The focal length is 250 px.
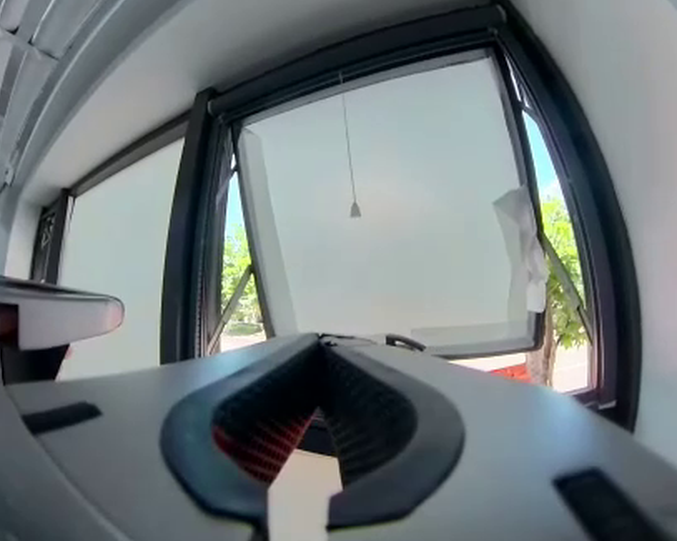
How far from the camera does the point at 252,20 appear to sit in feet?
1.287

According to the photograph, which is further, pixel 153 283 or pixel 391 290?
pixel 153 283

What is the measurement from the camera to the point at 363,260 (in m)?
0.699

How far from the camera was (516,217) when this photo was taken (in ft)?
1.728

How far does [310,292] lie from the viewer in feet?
2.547

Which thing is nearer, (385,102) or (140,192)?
(385,102)

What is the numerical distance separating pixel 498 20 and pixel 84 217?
2.235 m

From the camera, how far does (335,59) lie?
0.458m

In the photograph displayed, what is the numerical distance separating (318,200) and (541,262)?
0.576 metres

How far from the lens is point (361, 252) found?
694 millimetres

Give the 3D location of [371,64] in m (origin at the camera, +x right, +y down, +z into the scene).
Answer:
(0.087, -0.466, 0.451)

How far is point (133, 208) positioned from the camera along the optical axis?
0.914 m

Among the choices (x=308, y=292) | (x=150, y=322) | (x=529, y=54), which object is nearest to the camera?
(x=529, y=54)

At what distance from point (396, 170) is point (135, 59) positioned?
2.715 ft

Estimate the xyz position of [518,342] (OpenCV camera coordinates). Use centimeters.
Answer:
(47.4, 20.9, 61.4)

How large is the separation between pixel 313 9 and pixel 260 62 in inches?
9.04

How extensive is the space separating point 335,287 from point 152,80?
0.875 metres

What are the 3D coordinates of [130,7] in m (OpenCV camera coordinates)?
(-0.515, -0.611, 0.272)

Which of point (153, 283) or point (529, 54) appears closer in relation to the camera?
point (529, 54)

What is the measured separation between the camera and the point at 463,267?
2.048 ft

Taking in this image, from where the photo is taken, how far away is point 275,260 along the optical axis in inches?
30.96

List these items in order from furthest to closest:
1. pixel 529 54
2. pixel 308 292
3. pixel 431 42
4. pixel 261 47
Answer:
pixel 308 292
pixel 261 47
pixel 431 42
pixel 529 54

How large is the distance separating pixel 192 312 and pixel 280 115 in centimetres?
61.3
